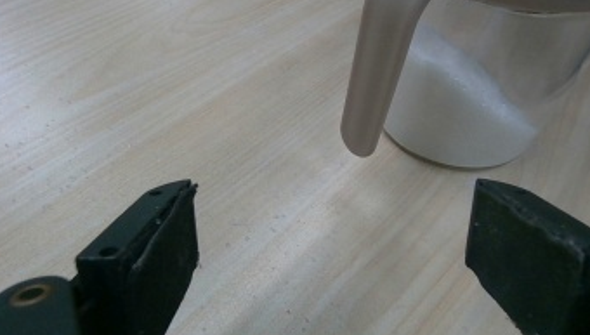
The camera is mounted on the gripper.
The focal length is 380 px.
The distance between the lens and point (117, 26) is 23.1 centimeters.
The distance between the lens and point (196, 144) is 17.4 centimeters.
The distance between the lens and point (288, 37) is 22.9 centimeters.
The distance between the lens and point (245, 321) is 12.6 centimeters.
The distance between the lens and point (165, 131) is 17.9 centimeters.
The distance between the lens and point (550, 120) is 19.0 centimeters.
